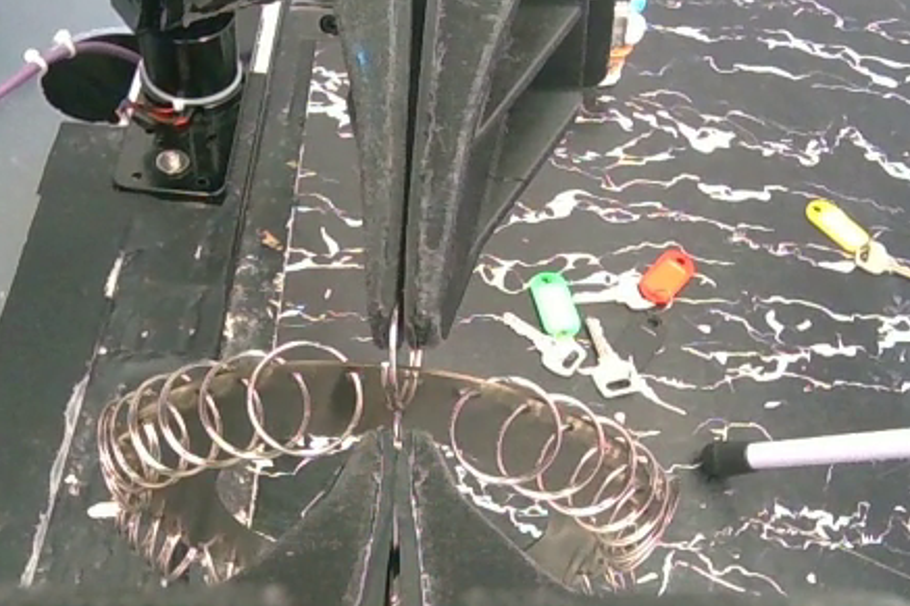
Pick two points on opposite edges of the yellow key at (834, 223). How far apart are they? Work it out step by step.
True size: about 4.6 cm
Edges: (810, 203), (862, 247)
Size in the image = sqrt((862 - 810)^2 + (247 - 203)^2) = 68 px
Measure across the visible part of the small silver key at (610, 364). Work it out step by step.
True size: about 5.0 cm
Edges: (587, 320), (625, 394)
Size in the image = sqrt((625 - 587)^2 + (394 - 320)^2) = 83 px
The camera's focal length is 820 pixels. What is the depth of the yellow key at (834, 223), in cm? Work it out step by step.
Depth = focal length * true size / size in the image = 820 * 4.6 / 68 = 55.5 cm
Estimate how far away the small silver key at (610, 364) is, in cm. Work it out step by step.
Depth = focal length * true size / size in the image = 820 * 5.0 / 83 = 49.4 cm
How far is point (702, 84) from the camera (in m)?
0.631
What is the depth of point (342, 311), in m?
0.475
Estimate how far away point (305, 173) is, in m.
0.532
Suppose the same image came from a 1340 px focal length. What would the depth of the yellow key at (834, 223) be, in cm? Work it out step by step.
Depth = focal length * true size / size in the image = 1340 * 4.6 / 68 = 90.6 cm
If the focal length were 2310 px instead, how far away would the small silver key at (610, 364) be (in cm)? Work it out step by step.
Depth = focal length * true size / size in the image = 2310 * 5.0 / 83 = 139.2 cm
